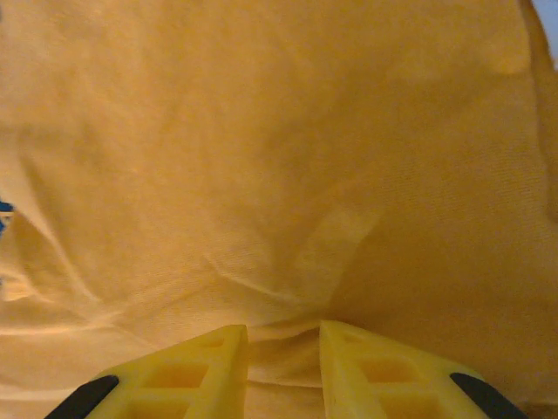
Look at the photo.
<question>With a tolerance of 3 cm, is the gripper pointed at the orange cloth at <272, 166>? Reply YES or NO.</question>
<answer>NO.</answer>
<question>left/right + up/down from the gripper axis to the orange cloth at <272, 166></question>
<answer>0.3 cm left / 4.2 cm up.</answer>
